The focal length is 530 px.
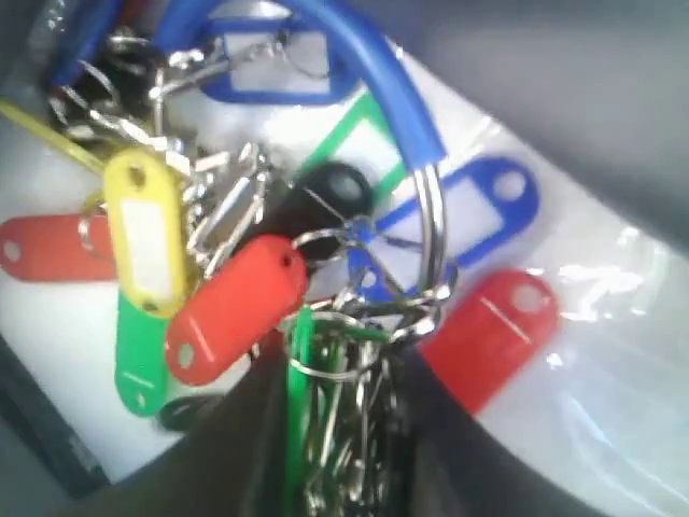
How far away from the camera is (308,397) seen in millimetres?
88

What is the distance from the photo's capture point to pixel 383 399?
0.089 m

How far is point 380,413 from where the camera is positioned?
85 millimetres

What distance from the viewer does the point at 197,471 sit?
6.5cm

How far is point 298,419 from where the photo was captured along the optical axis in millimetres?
84

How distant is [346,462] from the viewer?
8.5 cm

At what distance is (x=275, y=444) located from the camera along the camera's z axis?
7.5 cm

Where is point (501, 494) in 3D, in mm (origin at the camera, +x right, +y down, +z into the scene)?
(17, 29, 59)

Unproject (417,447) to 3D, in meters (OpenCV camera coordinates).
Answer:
(0.010, 0.030, 0.074)

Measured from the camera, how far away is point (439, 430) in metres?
0.074

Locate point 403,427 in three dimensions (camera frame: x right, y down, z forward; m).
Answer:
(0.009, 0.029, 0.081)

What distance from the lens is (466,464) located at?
0.214 feet
